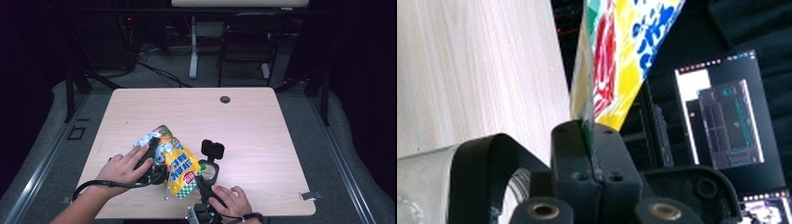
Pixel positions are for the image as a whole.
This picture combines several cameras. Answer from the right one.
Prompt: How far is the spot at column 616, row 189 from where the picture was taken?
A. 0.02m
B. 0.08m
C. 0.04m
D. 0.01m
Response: B

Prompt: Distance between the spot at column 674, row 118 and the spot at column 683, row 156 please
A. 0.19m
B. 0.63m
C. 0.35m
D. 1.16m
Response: A

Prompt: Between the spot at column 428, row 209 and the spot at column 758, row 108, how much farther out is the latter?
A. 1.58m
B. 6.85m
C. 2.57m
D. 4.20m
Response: A

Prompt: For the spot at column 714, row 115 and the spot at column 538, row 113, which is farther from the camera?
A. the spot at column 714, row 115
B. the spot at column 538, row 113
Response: A

